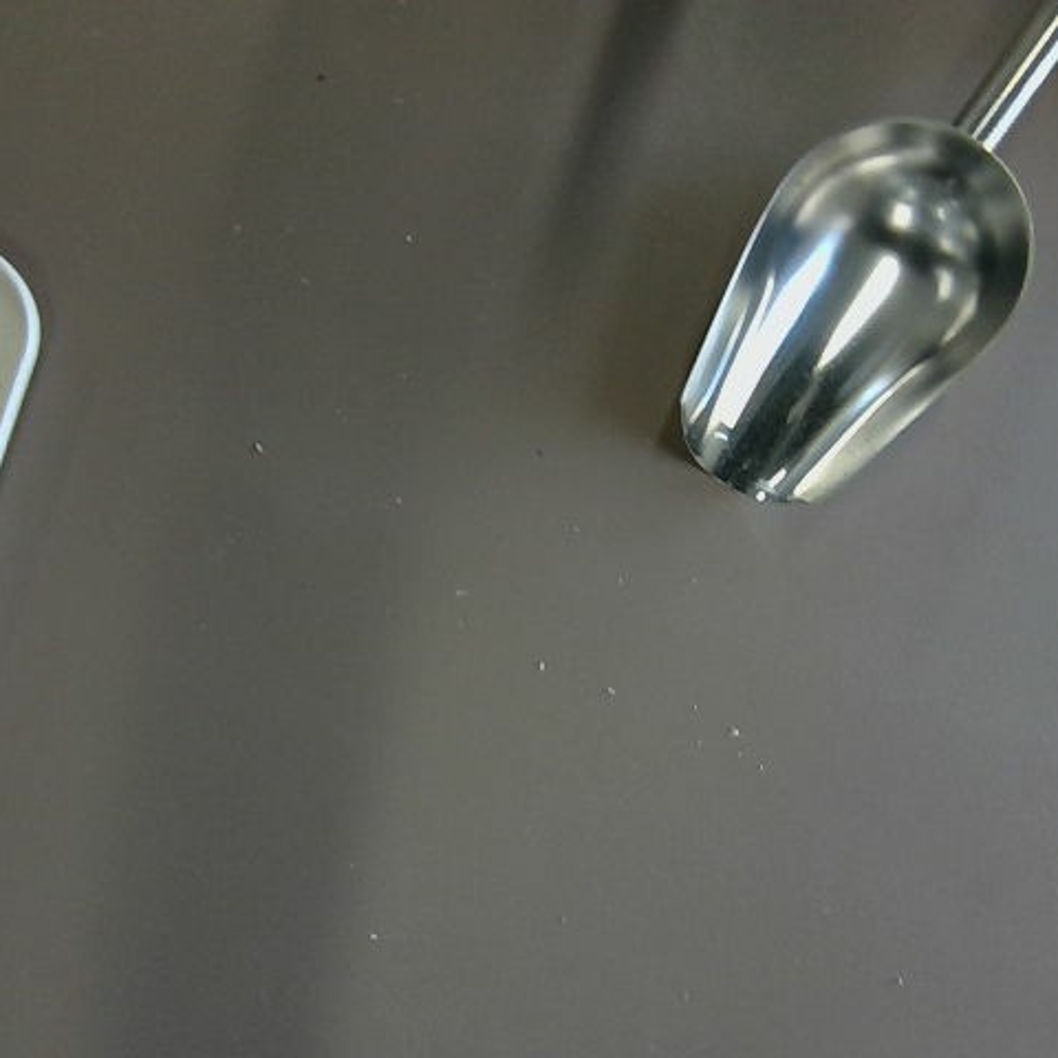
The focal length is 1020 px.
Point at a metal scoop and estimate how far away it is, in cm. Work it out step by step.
Position in the image: (887, 258)
Edge pixels: (785, 179), (1017, 296)
Size in the image = √((1017 - 785)² + (296 - 179)²) = 260 px
True size ≈ 9.3 cm
Depth = focal length × true size / size in the image = 1020 × 9.3 / 260 = 36.5 cm
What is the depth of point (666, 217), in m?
0.398
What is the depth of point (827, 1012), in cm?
40.3
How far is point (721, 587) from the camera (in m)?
0.399
